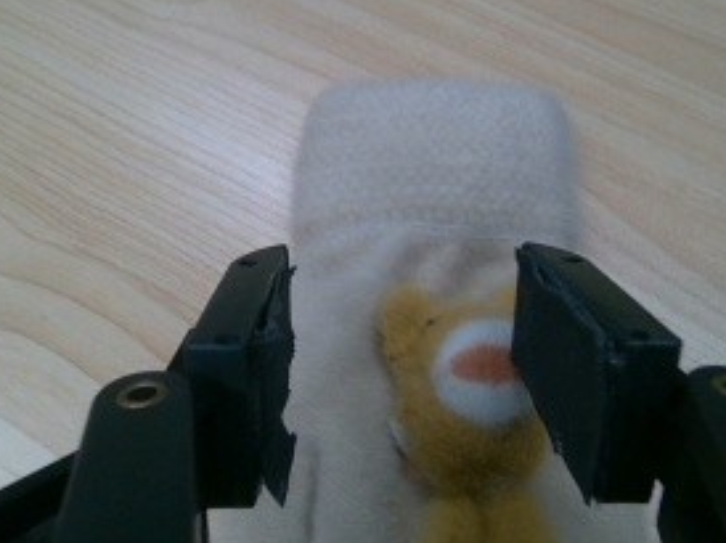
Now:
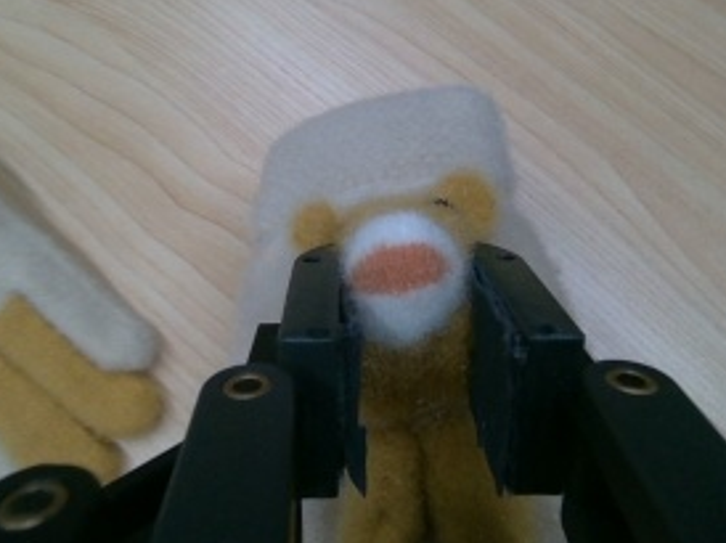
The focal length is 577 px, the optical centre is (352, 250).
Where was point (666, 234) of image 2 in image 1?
[633, 229]
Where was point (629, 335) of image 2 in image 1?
hidden
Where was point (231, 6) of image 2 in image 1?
[27, 47]
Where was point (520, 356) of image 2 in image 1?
on the gripper
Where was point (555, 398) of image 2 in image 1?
on the gripper
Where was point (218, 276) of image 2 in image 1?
[13, 407]
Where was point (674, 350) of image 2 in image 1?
hidden
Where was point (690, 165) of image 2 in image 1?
[642, 135]
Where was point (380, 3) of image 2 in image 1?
[215, 12]
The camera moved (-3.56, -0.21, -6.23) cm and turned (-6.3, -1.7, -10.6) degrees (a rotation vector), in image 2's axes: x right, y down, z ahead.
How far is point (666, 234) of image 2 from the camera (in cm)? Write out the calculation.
Same point in image 1: (633, 229)
Lens distortion: small
With the camera's turn undone = (633, 229) rotated by (6.3, 1.7, 10.6) degrees = (661, 220)
Disparity in y = 220 − 234 = -14 px
Pixels from centre = 220 − 250 = -30 px
Depth = (focal length × move down − pixels from centre × move ahead) ÷ disparity = (577 × (-0.21) − (-30) × (-6.23)) ÷ (-14) = (-121.17 − 186.9) ÷ (-14) = -308.07 ÷ (-14) = 22.0 cm
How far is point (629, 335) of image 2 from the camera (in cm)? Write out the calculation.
Same point in image 1: hidden, so can't triangulate
Depth ≈ 20.5 cm
